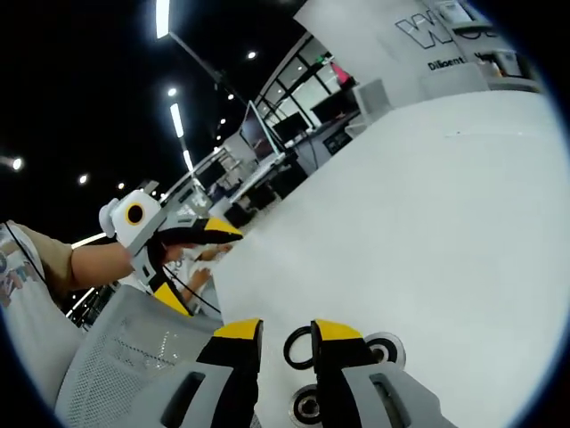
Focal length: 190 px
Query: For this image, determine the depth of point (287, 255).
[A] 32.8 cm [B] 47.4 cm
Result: A
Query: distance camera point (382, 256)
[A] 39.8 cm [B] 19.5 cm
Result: B
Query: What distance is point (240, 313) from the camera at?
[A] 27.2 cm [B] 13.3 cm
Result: A
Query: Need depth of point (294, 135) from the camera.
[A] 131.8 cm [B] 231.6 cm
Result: B
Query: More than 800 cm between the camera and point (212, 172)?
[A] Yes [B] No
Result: B
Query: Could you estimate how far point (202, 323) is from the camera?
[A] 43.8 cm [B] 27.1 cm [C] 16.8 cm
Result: B
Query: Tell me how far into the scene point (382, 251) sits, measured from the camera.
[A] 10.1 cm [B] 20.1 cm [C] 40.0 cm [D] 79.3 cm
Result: B
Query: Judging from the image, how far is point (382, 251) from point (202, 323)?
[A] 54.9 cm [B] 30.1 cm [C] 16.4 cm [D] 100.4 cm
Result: B
